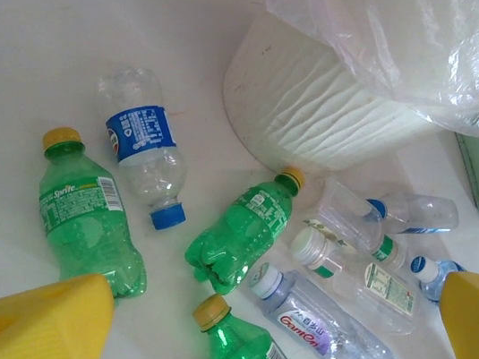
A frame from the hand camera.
Spatially speaking, is the Sprite bottle at x=86, y=224 on the right-hand side of the gripper?
1: No
2: Yes
-> 1
Someone wants to drag the green bottle at x=243, y=233 to the Sprite bottle at x=86, y=224. Do they drag it right or left in the picture?
1: right
2: left
-> 2
